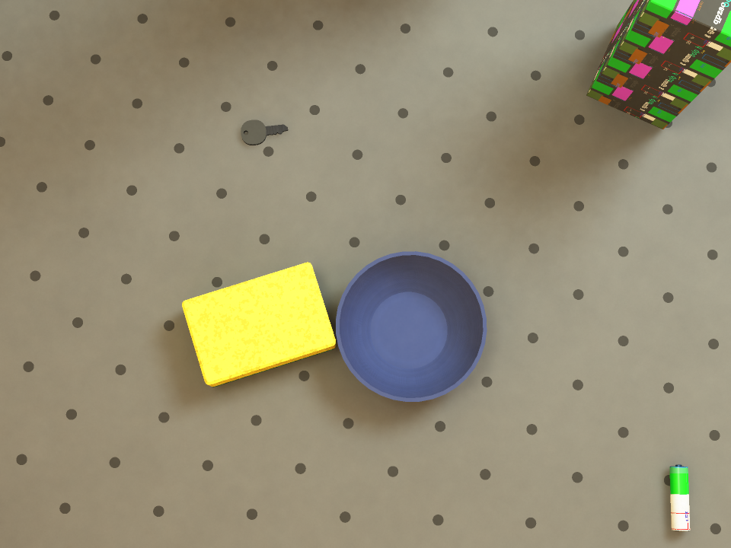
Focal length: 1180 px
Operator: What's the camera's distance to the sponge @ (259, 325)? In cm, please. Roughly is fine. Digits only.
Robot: 92
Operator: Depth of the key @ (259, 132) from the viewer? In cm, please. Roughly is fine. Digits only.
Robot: 98
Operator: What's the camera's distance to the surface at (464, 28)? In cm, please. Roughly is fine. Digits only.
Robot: 100
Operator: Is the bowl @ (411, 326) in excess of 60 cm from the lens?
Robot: Yes.
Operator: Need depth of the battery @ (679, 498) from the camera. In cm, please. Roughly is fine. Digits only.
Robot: 93
